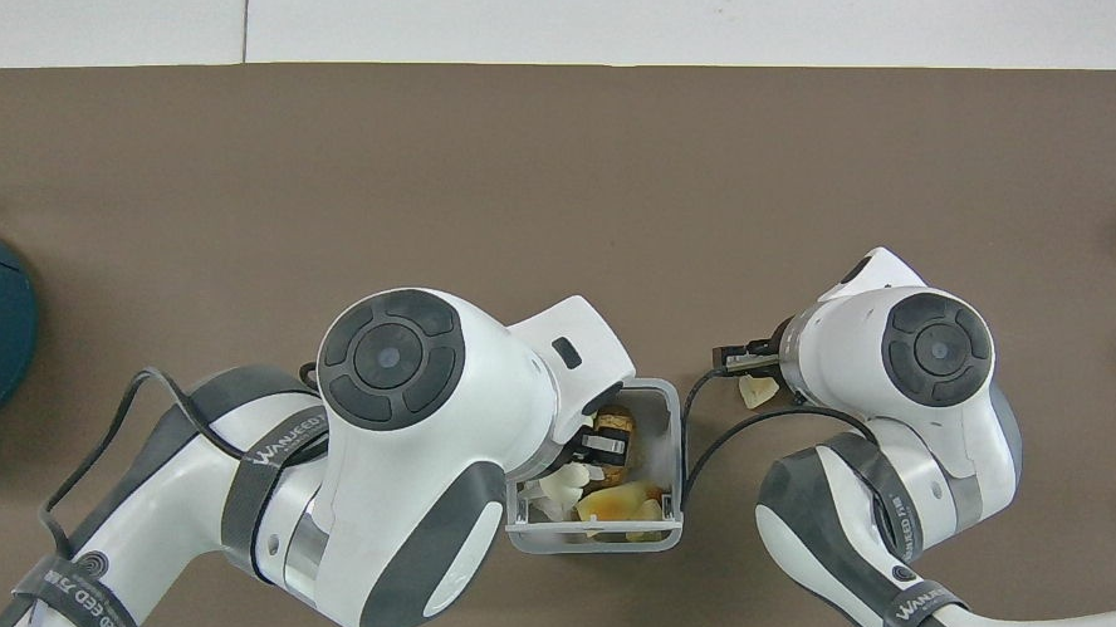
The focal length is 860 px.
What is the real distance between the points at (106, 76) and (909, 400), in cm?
88.5
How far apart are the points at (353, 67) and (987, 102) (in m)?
0.658
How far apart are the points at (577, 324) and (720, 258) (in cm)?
39.0
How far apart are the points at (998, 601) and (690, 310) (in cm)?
41.5
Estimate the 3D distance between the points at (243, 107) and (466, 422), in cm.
66.4
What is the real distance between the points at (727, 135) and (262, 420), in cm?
61.8
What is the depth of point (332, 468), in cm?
40.2
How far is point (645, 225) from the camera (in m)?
0.881
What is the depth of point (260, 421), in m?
0.438
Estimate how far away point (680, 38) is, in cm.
90.9
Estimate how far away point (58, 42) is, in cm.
91.6
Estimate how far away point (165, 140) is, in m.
0.889
